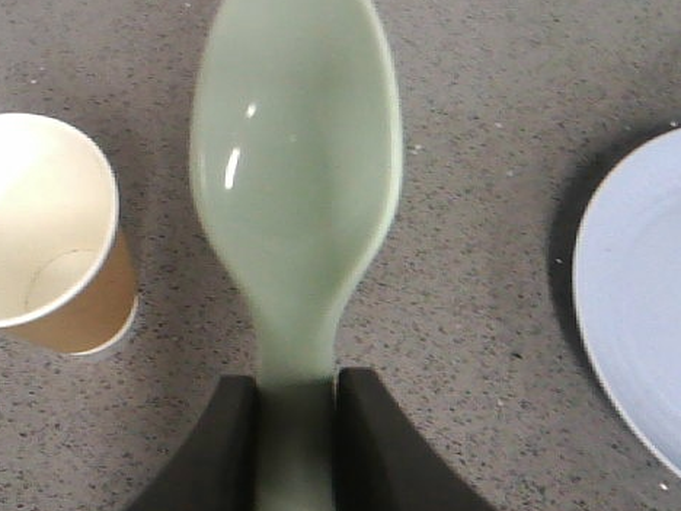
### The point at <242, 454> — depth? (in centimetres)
9 cm

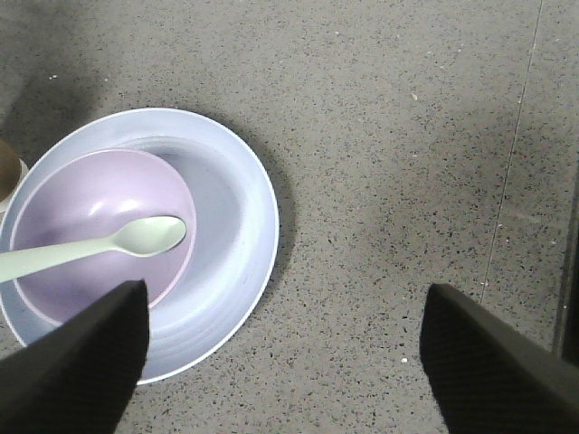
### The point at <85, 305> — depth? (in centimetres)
33 cm

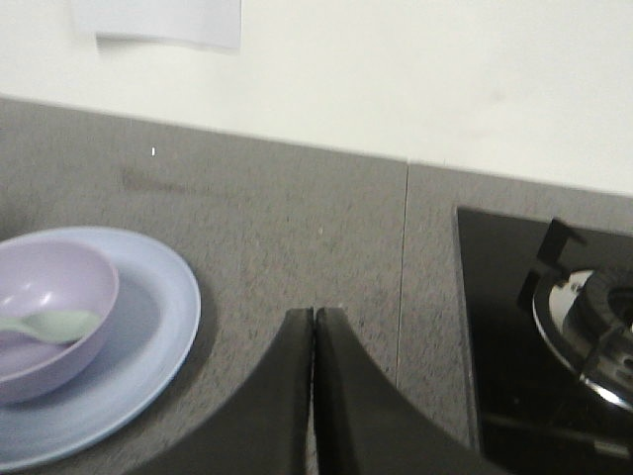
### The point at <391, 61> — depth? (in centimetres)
63 cm

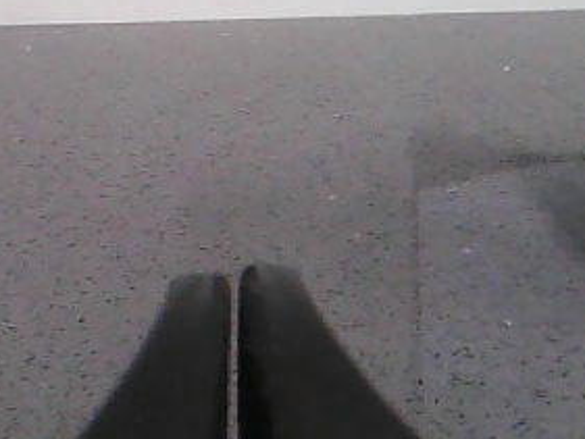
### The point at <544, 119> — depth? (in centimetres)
53 cm

